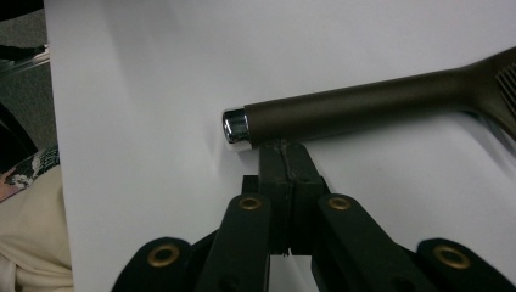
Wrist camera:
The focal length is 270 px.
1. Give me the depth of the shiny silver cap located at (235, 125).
around 9.8 cm
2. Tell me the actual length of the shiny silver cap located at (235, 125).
around 1.5 cm
